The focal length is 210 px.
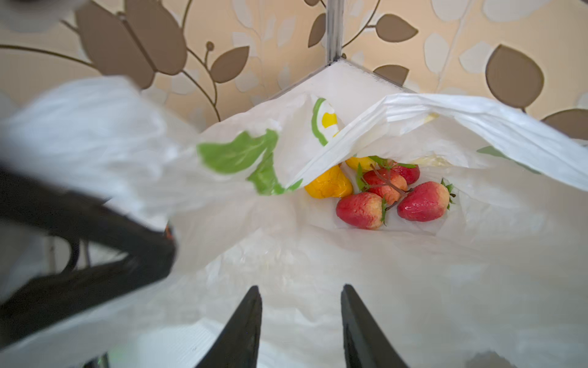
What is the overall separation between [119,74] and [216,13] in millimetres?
208

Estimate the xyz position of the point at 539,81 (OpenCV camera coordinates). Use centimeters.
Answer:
(40.8, -15.7, 35.2)

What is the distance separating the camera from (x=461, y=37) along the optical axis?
1.311 feet

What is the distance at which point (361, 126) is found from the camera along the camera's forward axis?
0.430ft

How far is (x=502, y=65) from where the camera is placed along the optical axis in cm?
37.7

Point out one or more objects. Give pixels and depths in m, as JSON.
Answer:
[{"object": "yellow pear", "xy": [329, 186], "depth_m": 0.329}]

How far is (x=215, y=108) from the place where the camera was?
520mm

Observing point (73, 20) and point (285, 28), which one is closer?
point (73, 20)

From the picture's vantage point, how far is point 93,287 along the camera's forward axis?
79 mm

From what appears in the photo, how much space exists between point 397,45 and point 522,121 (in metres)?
0.509

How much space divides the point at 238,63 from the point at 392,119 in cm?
46.9

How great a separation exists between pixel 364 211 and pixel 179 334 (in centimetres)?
29.7

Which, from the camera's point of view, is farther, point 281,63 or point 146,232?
point 281,63

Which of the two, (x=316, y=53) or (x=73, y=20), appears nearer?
(x=73, y=20)

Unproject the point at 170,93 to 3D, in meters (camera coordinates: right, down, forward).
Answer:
(-0.274, -0.169, 0.434)

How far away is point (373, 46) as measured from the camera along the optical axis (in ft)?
1.801

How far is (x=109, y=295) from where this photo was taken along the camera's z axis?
0.272ft

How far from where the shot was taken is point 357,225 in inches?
12.35
